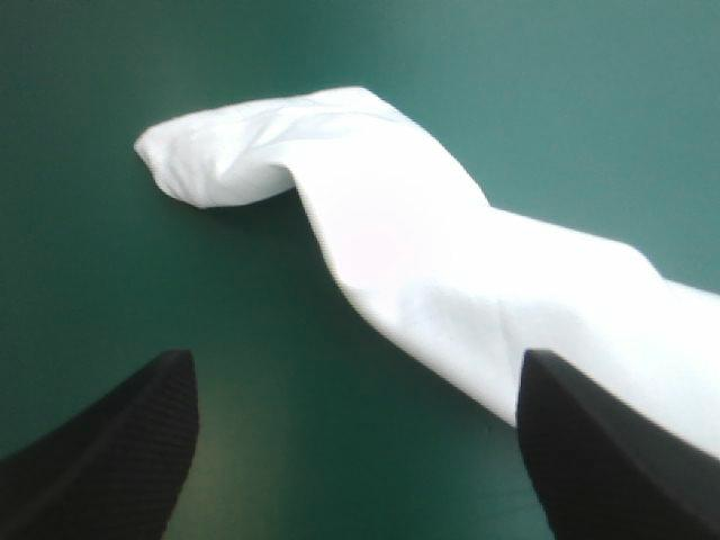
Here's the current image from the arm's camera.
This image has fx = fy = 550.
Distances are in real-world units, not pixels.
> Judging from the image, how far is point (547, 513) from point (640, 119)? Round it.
In the real scene, point (547, 513) and point (640, 119) are separated by 18 cm, point to point.
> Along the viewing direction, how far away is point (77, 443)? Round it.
From where the picture was taken, point (77, 443) is about 8 cm away.
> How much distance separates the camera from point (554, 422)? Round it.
In this image, the depth of point (554, 422) is roughly 10 cm.
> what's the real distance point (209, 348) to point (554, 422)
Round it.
The segment joining point (209, 348) and point (554, 422) has a length of 17 cm.
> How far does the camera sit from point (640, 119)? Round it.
The depth of point (640, 119) is 23 cm.
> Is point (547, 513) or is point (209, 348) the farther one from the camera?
Between point (547, 513) and point (209, 348), the one lying at greater depth is point (209, 348).
